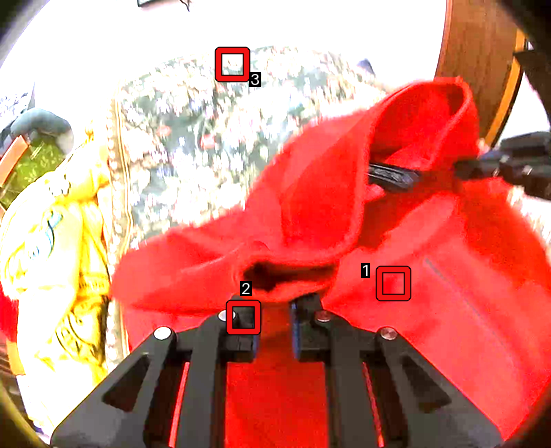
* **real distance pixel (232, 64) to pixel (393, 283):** 53.4 centimeters
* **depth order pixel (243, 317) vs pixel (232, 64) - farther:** pixel (232, 64)
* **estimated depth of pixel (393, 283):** 13.0 centimeters
